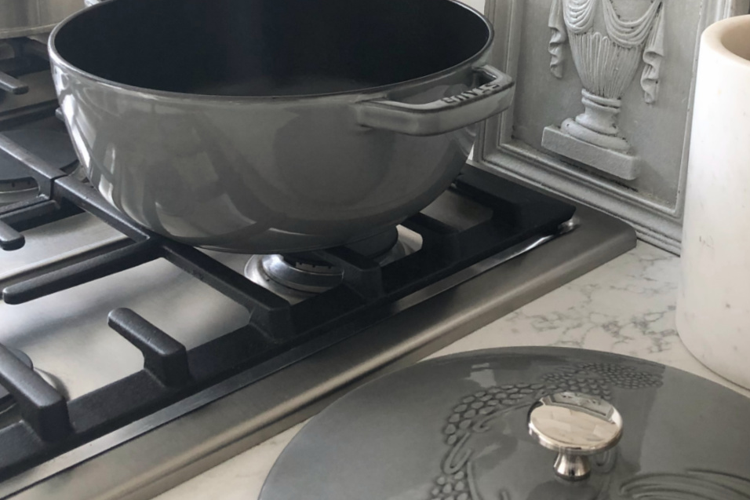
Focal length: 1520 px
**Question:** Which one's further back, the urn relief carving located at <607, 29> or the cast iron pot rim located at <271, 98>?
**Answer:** That's the urn relief carving.

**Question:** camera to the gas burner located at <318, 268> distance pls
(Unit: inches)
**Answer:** That's 38.8 inches.

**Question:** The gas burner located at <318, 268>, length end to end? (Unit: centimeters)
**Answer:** That's around 11.3 centimeters.

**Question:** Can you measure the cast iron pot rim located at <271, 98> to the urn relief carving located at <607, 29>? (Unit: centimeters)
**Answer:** That's roughly 29.3 centimeters.

